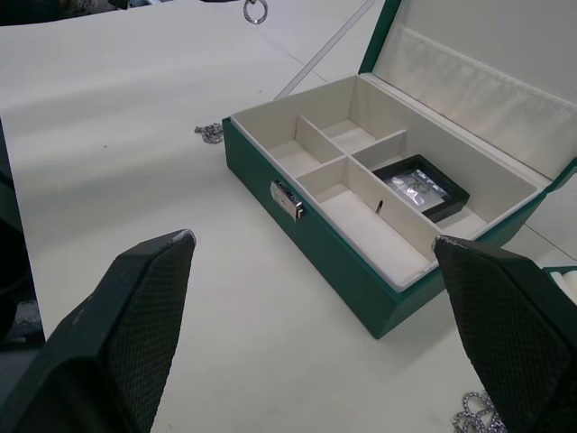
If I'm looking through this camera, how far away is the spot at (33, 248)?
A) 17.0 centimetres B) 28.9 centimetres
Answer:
B
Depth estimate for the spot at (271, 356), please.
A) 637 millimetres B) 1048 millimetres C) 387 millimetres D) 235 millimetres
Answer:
D
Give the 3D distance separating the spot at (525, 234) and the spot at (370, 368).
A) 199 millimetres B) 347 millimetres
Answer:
A
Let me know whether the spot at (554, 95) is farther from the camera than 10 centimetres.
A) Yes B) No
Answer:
A
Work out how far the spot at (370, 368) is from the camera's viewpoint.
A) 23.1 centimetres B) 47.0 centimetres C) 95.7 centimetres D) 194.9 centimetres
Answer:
A
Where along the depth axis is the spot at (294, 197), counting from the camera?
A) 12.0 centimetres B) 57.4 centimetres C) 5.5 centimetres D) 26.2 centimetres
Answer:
D
